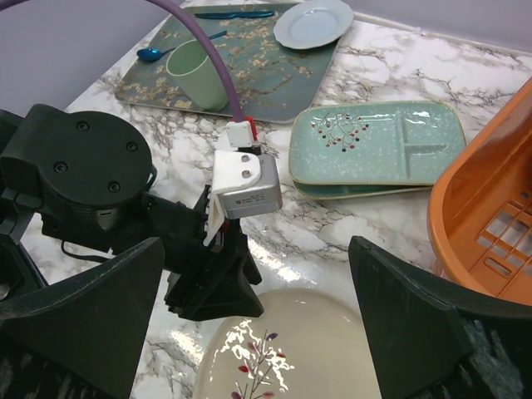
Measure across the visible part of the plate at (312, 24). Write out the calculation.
True span ≈ 14.9 cm
Edge pixels: (274, 30), (353, 16)
Apparent span = √((353 − 274)² + (30 − 16)²) = 80 px
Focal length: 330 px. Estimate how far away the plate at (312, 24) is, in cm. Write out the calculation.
Depth = focal length × true span / apparent span = 330 × 14.9 / 80 = 61.5 cm
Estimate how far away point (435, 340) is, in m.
0.072
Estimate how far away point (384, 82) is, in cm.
52.4
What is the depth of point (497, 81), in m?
0.466
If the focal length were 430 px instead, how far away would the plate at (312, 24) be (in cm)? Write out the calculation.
Depth = focal length × true span / apparent span = 430 × 14.9 / 80 = 80.1 cm
